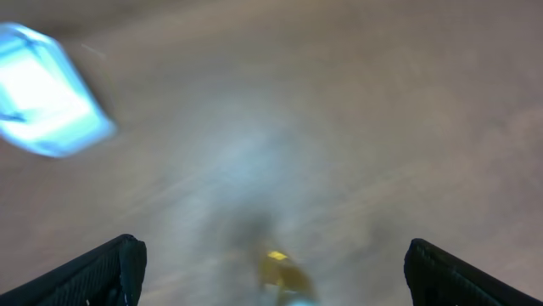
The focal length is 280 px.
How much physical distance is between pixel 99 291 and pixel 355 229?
35.8cm

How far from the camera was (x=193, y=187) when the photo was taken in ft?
1.236

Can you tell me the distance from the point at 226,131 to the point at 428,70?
0.347m

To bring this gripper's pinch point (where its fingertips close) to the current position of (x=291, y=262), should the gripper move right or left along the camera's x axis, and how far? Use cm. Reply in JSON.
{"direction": "right", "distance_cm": 2.7}

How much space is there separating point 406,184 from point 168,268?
353 mm

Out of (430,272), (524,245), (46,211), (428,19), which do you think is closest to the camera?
(430,272)

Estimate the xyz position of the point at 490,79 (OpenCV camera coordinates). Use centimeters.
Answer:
(37.3, -12.7, 46.6)

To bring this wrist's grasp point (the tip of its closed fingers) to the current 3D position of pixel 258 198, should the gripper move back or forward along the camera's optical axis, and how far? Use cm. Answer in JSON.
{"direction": "forward", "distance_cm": 28.7}

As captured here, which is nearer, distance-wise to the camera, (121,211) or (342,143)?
(121,211)

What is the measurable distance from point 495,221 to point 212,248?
41.9cm

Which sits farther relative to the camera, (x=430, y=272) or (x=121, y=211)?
(x=121, y=211)

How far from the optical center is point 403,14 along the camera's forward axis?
47.6cm

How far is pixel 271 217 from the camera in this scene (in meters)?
0.379

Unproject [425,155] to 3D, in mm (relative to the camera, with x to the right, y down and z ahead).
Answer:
(236, 2, 422)

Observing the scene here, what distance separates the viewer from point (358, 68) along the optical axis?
443 mm

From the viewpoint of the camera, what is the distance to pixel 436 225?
400mm

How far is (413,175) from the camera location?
413 mm

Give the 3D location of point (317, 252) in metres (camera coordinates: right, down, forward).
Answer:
(0.062, 0.134, 0.375)

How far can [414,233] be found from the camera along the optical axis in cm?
39.4

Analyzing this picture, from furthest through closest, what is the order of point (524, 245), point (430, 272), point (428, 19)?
point (428, 19)
point (524, 245)
point (430, 272)

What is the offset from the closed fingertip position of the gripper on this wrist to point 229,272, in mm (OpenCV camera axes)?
(-55, 121, 263)

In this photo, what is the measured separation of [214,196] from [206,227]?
0.136 feet

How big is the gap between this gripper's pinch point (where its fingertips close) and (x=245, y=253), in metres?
0.289

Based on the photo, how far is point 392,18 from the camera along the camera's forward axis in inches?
18.57

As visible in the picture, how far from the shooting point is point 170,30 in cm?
42.5

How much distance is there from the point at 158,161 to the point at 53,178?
0.446 feet
